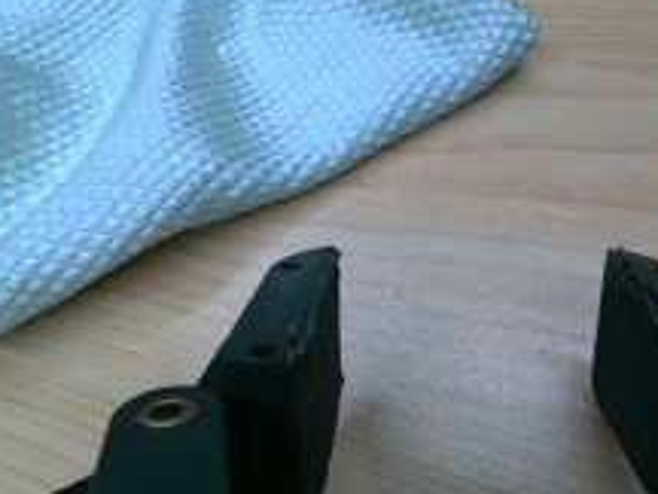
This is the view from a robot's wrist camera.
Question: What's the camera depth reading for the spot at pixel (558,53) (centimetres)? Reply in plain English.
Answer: The picture puts the spot at pixel (558,53) at a depth of 15.3 cm.

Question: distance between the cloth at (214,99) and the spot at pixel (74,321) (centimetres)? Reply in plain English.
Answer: The cloth at (214,99) and the spot at pixel (74,321) sit about 5.5 cm from each other.

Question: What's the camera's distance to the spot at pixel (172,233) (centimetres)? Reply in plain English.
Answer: The spot at pixel (172,233) has a depth from the camera of 13.4 cm.

